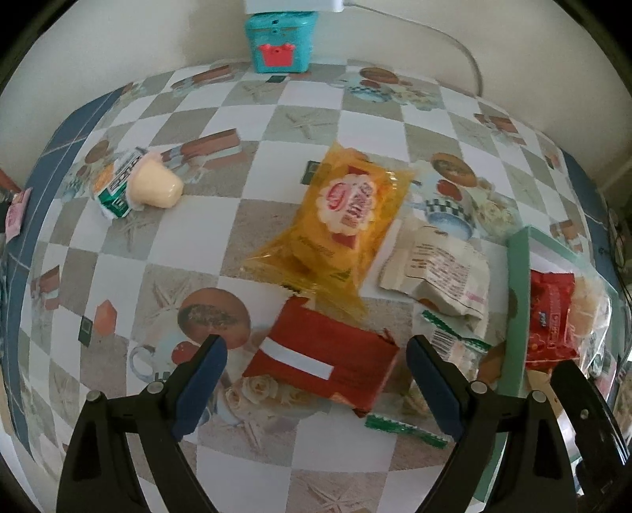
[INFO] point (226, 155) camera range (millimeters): 183
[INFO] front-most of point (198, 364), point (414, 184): point (198, 364)
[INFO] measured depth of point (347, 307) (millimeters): 145
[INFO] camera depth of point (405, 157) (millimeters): 189
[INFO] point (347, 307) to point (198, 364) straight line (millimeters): 92
